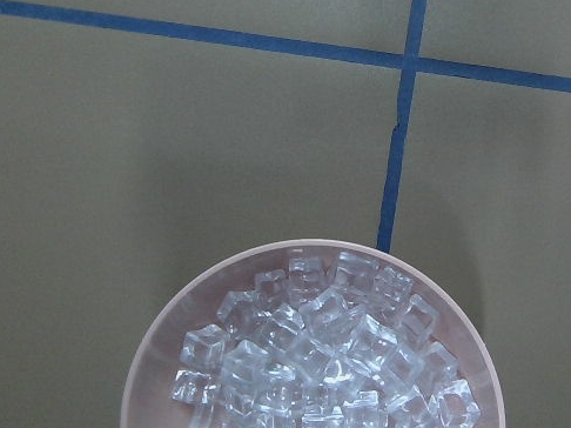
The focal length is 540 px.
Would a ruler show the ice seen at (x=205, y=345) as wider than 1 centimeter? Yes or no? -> yes
